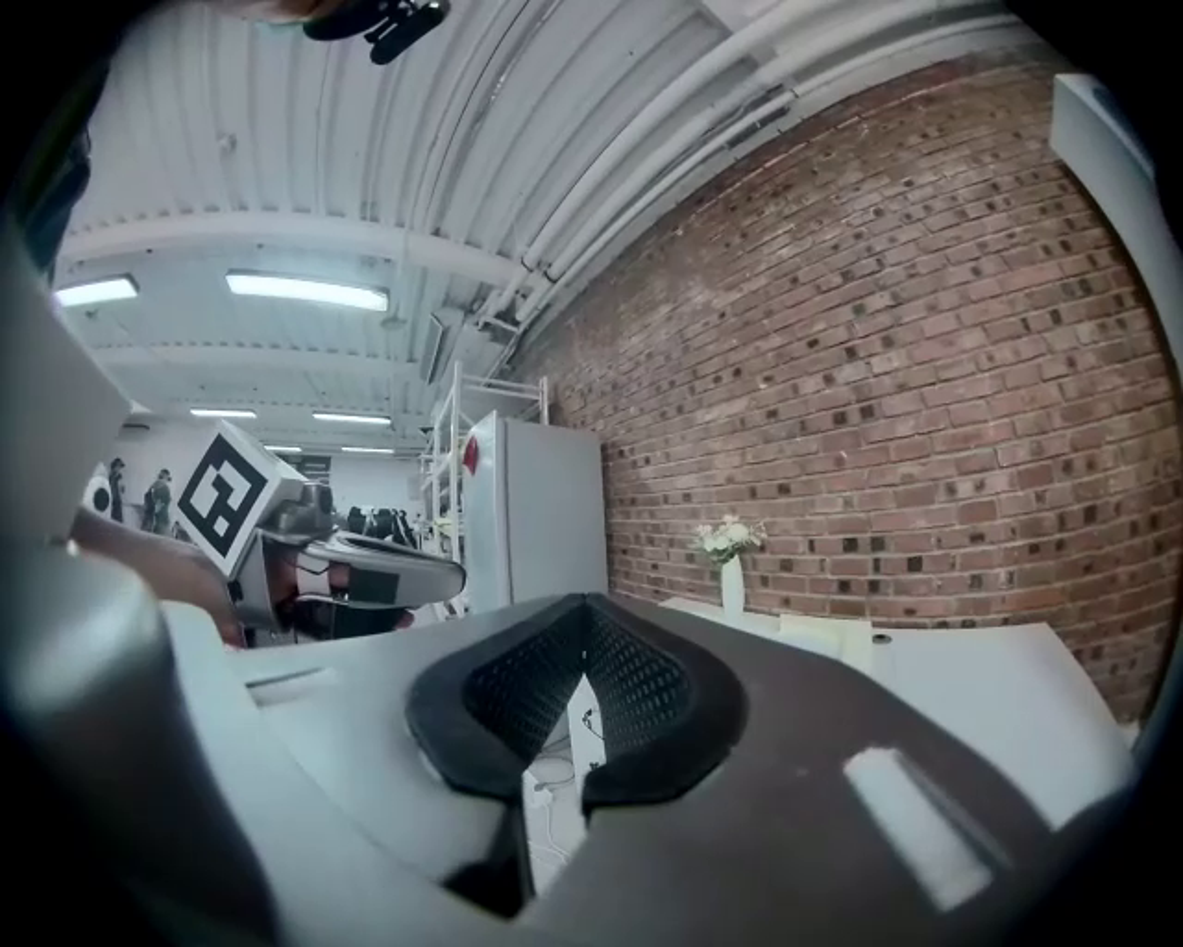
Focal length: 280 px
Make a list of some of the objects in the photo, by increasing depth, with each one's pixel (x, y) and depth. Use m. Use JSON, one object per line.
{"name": "white flower vase", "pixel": [732, 581], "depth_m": 0.818}
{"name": "white refrigerator", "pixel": [535, 526], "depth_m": 1.081}
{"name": "white metal shelving unit", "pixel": [468, 398], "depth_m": 1.701}

